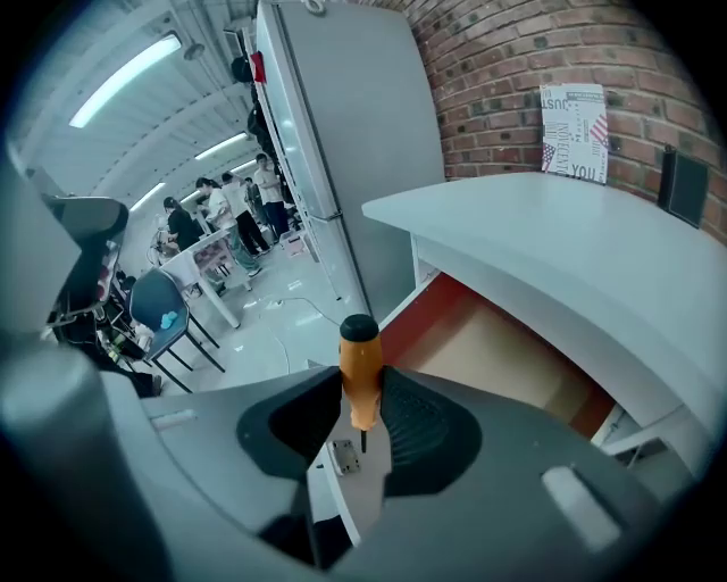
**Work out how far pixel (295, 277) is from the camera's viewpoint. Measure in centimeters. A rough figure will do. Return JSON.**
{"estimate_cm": 179}

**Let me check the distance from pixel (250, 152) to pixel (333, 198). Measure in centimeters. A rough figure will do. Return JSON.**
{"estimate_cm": 546}

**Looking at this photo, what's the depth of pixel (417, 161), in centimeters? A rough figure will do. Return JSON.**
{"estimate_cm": 54}

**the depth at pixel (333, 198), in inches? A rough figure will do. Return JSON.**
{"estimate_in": 19}

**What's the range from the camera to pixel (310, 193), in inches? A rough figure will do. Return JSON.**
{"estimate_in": 21}

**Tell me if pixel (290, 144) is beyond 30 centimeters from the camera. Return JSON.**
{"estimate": true}

